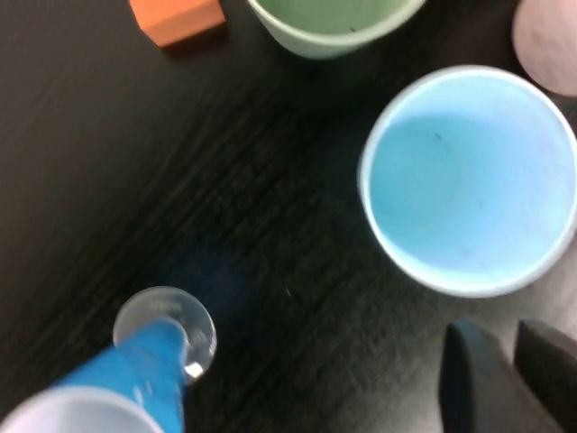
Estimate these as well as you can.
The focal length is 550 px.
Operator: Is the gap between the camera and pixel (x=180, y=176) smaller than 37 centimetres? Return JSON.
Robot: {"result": true}
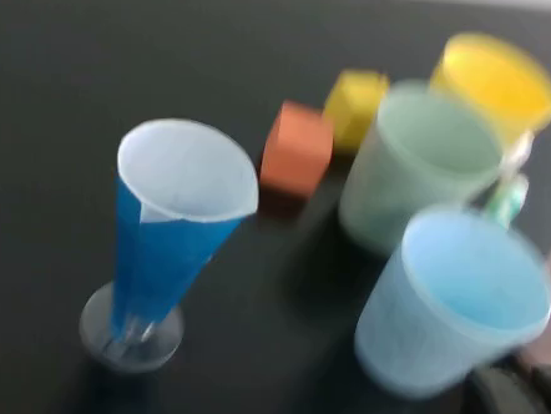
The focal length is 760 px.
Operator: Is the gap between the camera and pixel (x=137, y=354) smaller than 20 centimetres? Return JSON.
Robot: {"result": false}
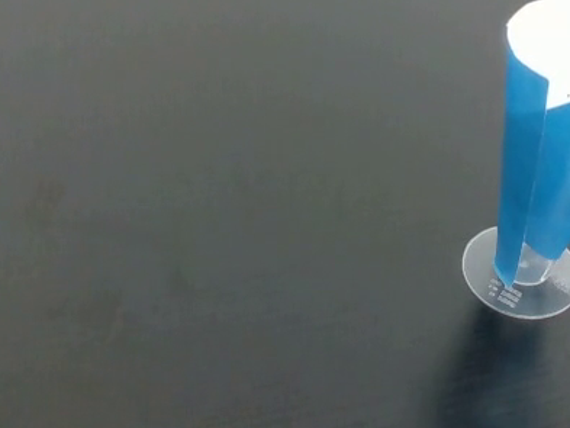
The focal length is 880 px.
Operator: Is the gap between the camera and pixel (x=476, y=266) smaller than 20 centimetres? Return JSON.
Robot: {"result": false}
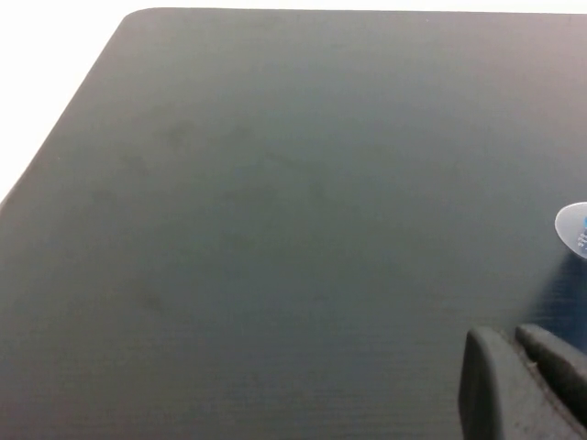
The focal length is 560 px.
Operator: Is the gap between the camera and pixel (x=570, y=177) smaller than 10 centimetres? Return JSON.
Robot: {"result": false}
